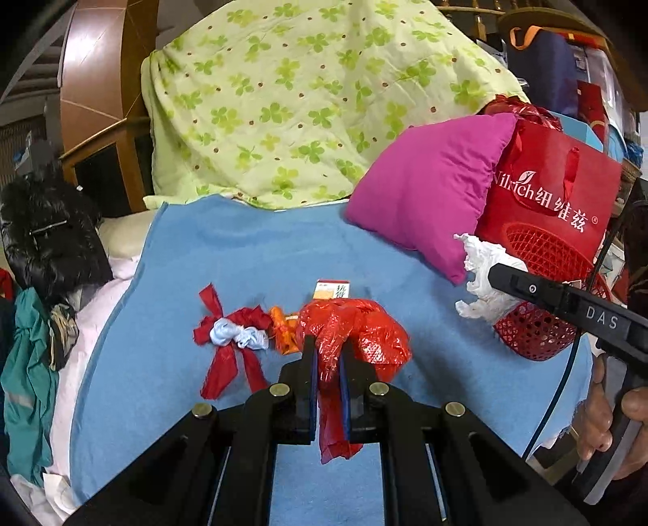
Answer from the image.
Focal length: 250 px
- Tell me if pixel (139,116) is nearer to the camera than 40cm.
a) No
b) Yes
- a
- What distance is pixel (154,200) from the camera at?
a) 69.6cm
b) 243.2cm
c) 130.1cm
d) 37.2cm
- a
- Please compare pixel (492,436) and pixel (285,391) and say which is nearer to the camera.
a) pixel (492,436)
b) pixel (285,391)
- a
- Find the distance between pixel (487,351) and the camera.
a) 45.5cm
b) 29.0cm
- b
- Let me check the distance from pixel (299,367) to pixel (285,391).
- 1.7cm
